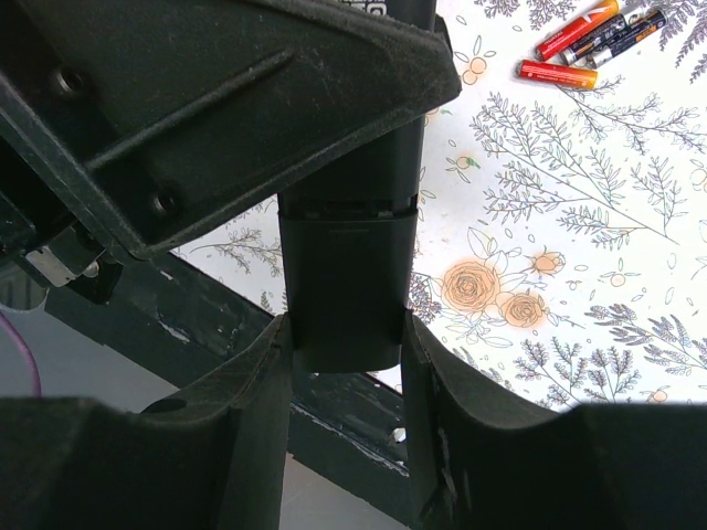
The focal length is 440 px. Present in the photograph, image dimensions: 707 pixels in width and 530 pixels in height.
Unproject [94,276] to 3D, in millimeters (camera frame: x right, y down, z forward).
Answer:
(-223, 6, 370)

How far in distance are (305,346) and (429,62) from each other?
0.095 m

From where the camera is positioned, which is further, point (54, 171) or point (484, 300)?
point (484, 300)

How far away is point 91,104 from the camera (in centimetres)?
9.1

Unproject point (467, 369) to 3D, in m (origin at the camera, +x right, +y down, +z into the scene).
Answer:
(0.025, 0.022, 0.097)

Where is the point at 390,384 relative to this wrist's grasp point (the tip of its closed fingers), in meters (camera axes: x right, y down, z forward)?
(0.031, 0.075, 0.206)

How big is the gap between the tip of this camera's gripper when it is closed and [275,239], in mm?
193

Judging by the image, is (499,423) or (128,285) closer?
(499,423)

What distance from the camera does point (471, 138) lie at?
278 mm

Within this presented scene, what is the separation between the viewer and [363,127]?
0.096 meters

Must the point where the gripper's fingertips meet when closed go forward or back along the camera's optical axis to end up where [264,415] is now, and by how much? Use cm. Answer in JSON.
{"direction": "back", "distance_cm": 6.4}

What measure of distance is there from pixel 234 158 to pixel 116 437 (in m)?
0.073

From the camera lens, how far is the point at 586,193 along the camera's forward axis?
0.277m

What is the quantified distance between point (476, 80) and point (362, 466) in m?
0.327

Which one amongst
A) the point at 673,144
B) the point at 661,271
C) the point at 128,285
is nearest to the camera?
the point at 673,144

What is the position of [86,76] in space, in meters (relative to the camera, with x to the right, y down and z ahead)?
(-0.056, -0.041, 0.090)

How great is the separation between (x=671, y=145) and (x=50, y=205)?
0.311 m

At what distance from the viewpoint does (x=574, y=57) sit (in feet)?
0.804

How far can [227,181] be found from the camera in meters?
0.102

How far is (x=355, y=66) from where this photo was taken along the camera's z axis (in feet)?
0.297

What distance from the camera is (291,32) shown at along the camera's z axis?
0.286ft

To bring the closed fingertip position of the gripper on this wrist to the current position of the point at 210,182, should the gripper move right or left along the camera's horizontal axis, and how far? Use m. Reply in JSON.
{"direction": "left", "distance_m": 0.032}

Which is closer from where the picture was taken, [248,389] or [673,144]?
[248,389]

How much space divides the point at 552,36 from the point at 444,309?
186 millimetres

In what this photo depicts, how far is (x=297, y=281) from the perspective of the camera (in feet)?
0.442

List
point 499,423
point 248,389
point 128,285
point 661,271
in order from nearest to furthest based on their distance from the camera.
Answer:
point 499,423, point 248,389, point 661,271, point 128,285

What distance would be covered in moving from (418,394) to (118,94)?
3.68 inches
